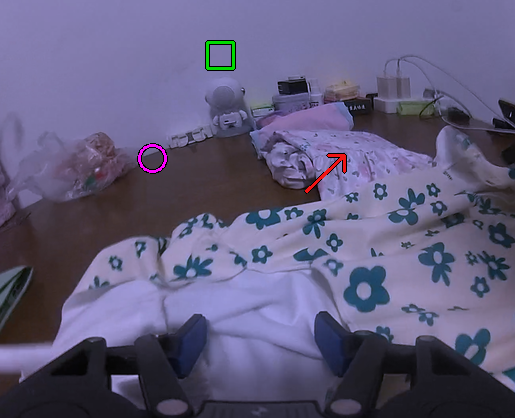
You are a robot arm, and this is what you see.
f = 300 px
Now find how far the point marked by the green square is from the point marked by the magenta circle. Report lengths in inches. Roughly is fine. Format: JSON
{"estimate_in": 11}
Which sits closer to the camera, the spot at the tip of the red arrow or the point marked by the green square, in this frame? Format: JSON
{"estimate": "spot at the tip of the red arrow"}
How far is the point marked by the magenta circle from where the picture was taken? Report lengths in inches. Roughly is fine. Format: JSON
{"estimate_in": 24}
